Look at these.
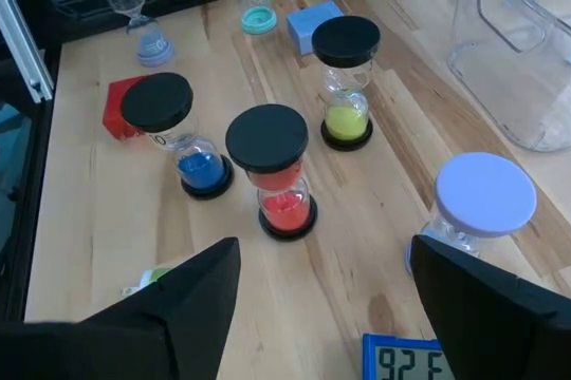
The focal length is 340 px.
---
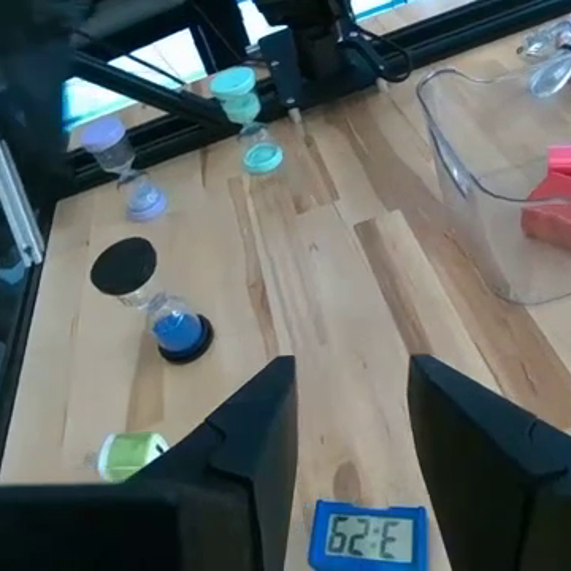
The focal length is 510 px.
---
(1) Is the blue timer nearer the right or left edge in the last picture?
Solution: right
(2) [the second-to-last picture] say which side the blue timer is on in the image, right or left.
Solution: right
